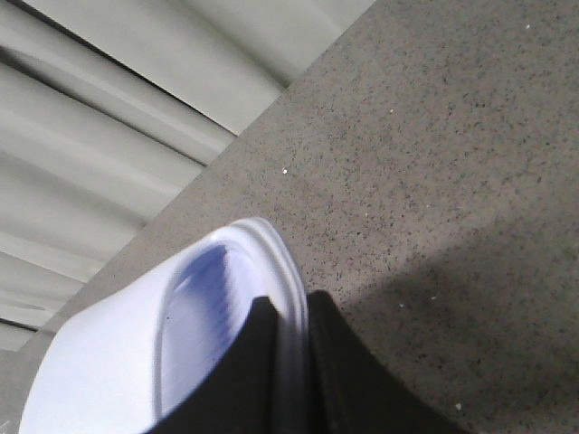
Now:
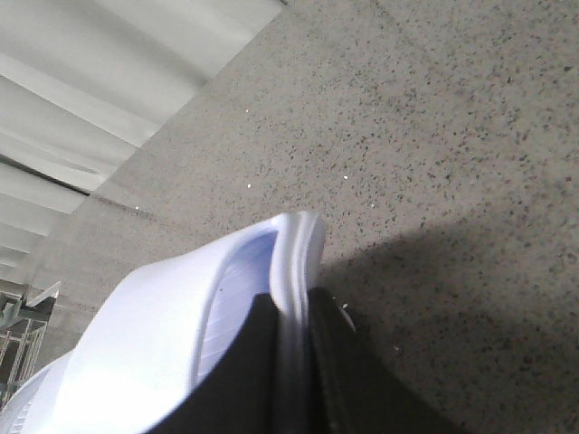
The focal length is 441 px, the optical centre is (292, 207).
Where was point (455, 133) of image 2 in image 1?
[306, 272]
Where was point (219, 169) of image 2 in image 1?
hidden
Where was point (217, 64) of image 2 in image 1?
[153, 209]
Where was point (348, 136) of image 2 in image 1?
hidden
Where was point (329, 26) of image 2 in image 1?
[233, 187]
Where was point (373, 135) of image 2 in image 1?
hidden
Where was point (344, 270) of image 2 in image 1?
hidden
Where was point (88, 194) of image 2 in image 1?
[36, 330]
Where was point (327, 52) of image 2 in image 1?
[232, 208]
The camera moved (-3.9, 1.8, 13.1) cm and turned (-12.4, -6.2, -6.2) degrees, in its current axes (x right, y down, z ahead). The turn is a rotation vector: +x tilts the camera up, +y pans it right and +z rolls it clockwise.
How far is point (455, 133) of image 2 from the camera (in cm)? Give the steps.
In image 1: (306, 272)
Lens distortion: small
Without the rotation = (306, 272) rotated by (12.4, 6.2, 6.2) degrees = (352, 180)
Disparity in x = 352 - 455 = -103 px
Pixels from centre = 352 - 292 = 60 px
Depth = (focal length × move right - pixels from centre × move ahead) / disparity = (441 × (-3.9) - 60 × 13.1) / (-103) = (-1719.9 - 786) / (-103) = -2505.9 / (-103) = 24.3 cm
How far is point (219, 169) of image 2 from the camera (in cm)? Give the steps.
In image 1: hidden, so can't triangulate
Depth by eye ≈ 46.6 cm
